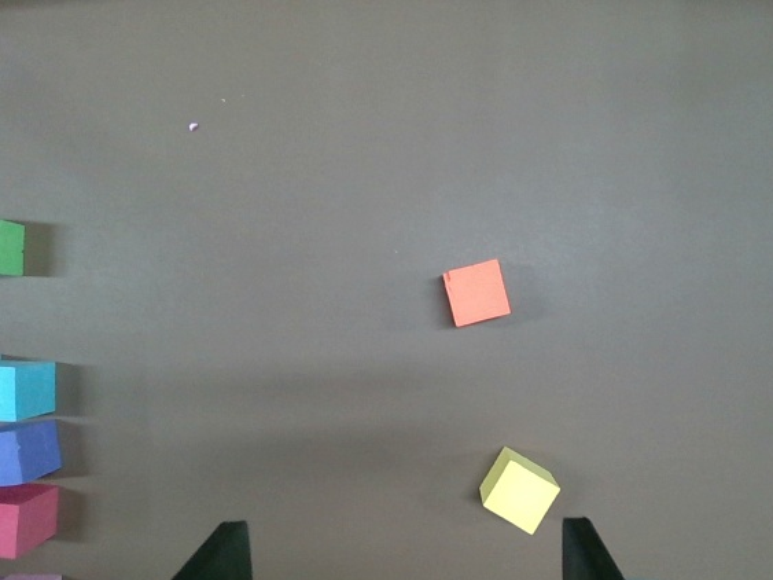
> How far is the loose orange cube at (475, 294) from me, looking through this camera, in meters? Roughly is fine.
0.55 m from the camera.
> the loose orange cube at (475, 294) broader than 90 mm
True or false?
false
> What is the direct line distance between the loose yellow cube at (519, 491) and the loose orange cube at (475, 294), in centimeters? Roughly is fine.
Just about 22 cm.
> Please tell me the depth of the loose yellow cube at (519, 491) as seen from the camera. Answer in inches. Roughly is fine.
I'd say 22 in.
